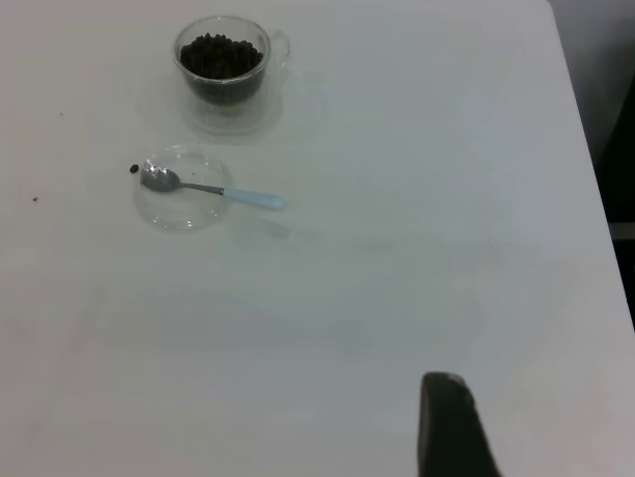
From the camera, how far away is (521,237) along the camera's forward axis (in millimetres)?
559

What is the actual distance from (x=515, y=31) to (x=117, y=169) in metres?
0.451

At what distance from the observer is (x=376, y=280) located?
529 millimetres

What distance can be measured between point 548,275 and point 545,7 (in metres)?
0.354

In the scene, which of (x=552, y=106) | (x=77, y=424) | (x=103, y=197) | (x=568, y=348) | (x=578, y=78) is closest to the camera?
(x=77, y=424)

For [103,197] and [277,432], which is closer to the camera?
[277,432]

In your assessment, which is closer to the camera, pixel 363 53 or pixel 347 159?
pixel 347 159

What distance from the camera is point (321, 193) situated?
22.62 inches

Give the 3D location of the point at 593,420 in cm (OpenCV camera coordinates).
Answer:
(20.5, 13.5, 47.4)

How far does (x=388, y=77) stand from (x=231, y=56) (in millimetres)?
171

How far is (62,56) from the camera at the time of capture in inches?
25.68

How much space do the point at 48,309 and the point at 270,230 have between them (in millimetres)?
190

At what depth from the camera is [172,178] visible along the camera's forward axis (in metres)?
0.569

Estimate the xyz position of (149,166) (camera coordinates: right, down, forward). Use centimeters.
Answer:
(-15.3, -6.6, 57.7)

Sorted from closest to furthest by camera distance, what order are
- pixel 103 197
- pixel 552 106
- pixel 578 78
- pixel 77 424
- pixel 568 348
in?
pixel 77 424 → pixel 568 348 → pixel 103 197 → pixel 552 106 → pixel 578 78

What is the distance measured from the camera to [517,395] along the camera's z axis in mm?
481

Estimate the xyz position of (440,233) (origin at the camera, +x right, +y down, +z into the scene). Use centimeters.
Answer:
(10.9, -0.4, 55.7)

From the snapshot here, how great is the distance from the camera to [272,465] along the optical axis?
0.445m

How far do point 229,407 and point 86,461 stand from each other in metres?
0.104

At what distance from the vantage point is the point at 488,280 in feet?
1.751

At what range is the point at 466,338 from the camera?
19.84 inches

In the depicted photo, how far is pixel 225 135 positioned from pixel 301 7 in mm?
203

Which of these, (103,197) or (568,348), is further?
(103,197)
